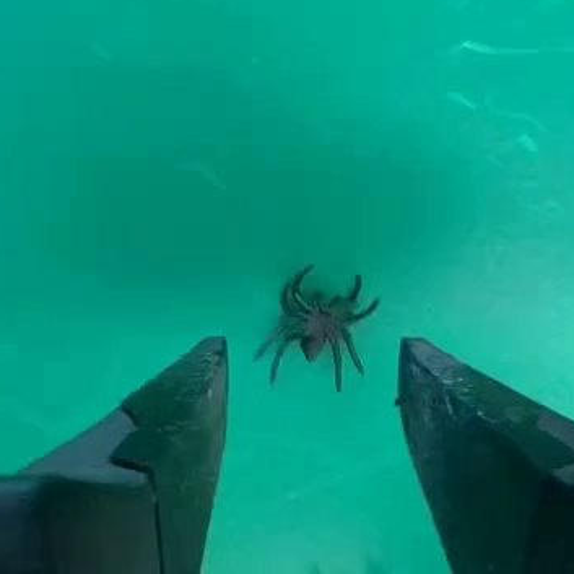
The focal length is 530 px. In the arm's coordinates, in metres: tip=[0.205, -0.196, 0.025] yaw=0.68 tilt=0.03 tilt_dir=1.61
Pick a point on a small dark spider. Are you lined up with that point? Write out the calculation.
Small dark spider: pixel (316, 327)
Spot straight below the gripper: (314, 312)
Error right in the picture ≈ 0.000 m
Error up in the picture ≈ -0.004 m
Picture right, in the arm's axes = (cos(yaw), sin(yaw)) = (cos(0.68), sin(0.68)) = (0.778, 0.629)
Picture up, in the arm's axes = (-sin(yaw), cos(yaw)) = (-0.629, 0.778)
Move = error right × picture right + error up × picture up = 0.000 × (0.778, 0.629) + (-0.004) × (-0.629, 0.778) = (0.003, -0.003) m
Goal = tip + move = (0.205, -0.196) + (0.003, -0.003) = (0.208, -0.199) m
Distance to move = √(0.003² + (-0.003)²) = 0.004 m
Lined up (within 0.02 m)? 0.004 < 0.02, so yes
